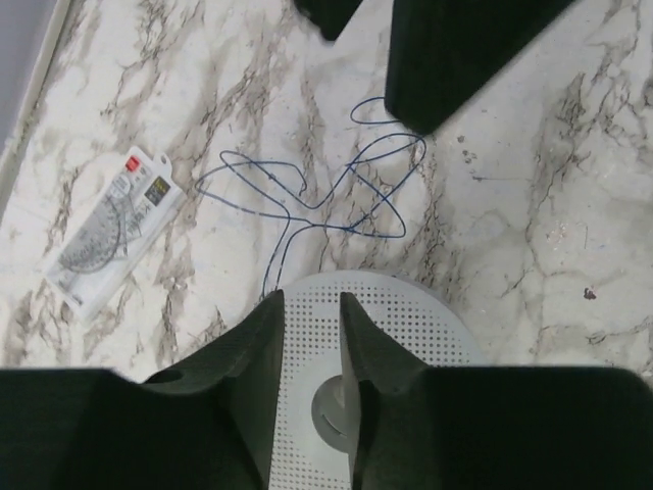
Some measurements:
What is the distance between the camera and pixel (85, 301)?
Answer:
Maybe 40.9 cm.
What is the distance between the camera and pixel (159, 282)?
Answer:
Maybe 39.1 cm.
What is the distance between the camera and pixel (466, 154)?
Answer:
Maybe 32.7 cm.
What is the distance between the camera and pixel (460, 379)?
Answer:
Maybe 3.3 cm.
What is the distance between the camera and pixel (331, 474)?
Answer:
Maybe 27.6 cm.
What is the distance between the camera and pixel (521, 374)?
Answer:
Maybe 3.3 cm.
